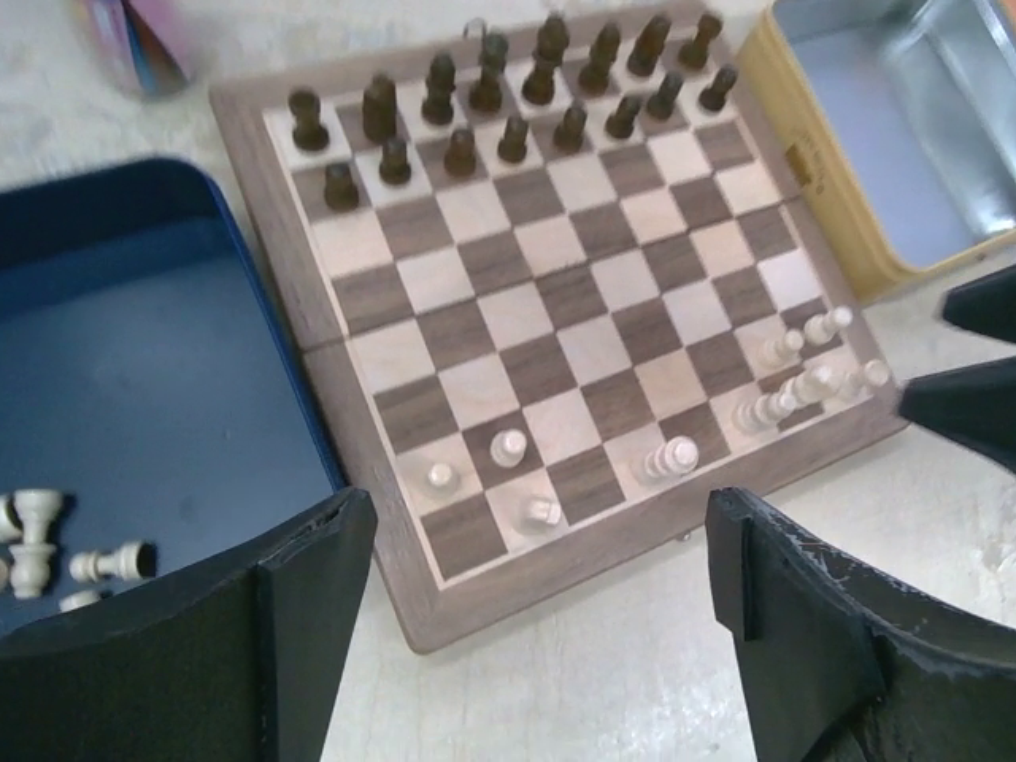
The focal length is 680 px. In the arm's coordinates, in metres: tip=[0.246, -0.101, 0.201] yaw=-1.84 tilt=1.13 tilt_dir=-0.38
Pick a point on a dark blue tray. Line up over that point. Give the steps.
Dark blue tray: at (105, 381)
Going straight down, the gripper lands at: (475, 545)
Error right in the picture ~ -0.167 m
Error up in the picture ~ 0.069 m
Picture right, in the arm's axes = (cos(yaw), sin(yaw)) = (cos(-1.84), sin(-1.84)) = (-0.266, -0.964)
Picture up, in the arm's axes = (-sin(yaw), cos(yaw)) = (0.964, -0.266)
Move = error right * picture right + error up * picture up = -0.167 * (-0.266, -0.964) + 0.069 * (0.964, -0.266) = (0.111, 0.143) m
Goal = tip + move = (0.246, -0.101) + (0.111, 0.143) = (0.357, 0.042) m
Distance to move = sqrt(0.111**2 + 0.143**2) = 0.181 m
Lined up before the move (within 0.02 m)? 0.181 >= 0.02, so no
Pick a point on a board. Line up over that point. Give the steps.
Board: at (548, 297)
Going straight down, the gripper lands at: (475, 545)
Error right in the picture ~ 0.030 m
Error up in the picture ~ 0.120 m
Picture right, in the arm's axes = (cos(yaw), sin(yaw)) = (cos(-1.84), sin(-1.84)) = (-0.266, -0.964)
Picture up, in the arm's axes = (-sin(yaw), cos(yaw)) = (0.964, -0.266)
Move = error right * picture right + error up * picture up = 0.030 * (-0.266, -0.964) + 0.120 * (0.964, -0.266) = (0.108, -0.061) m
Goal = tip + move = (0.246, -0.101) + (0.108, -0.061) = (0.354, -0.162) m
Distance to move = sqrt(0.108**2 + (-0.061)**2) = 0.124 m
Lined up before the move (within 0.02 m)? 0.124 >= 0.02, so no
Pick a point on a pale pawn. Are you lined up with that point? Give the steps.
Pale pawn: at (759, 413)
Going straight down, the gripper lands at: (475, 545)
Error right in the picture ~ 0.131 m
Error up in the picture ~ 0.063 m
Picture right, in the arm's axes = (cos(yaw), sin(yaw)) = (cos(-1.84), sin(-1.84)) = (-0.266, -0.964)
Picture up, in the arm's axes = (-sin(yaw), cos(yaw)) = (0.964, -0.266)
Move = error right * picture right + error up * picture up = 0.131 * (-0.266, -0.964) + 0.063 * (0.964, -0.266) = (0.026, -0.143) m
Goal = tip + move = (0.246, -0.101) + (0.026, -0.143) = (0.272, -0.244) m
Distance to move = sqrt(0.026**2 + (-0.143)**2) = 0.145 m
Lined up (within 0.02 m)? 0.145 >= 0.02, so no
